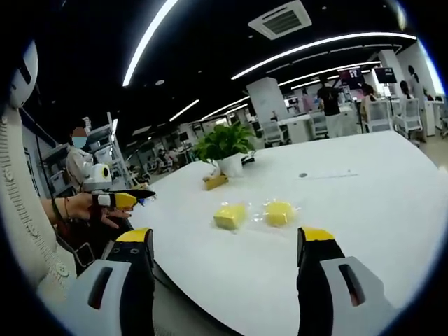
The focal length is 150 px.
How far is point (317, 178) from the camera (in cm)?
50.7
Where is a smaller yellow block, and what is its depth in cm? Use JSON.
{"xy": [229, 217], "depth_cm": 43.4}
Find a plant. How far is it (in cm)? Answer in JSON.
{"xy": [226, 141], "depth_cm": 83.8}
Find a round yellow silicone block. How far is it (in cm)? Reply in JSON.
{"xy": [278, 213], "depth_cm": 37.0}
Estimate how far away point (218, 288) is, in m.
0.235
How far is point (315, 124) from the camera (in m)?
2.639
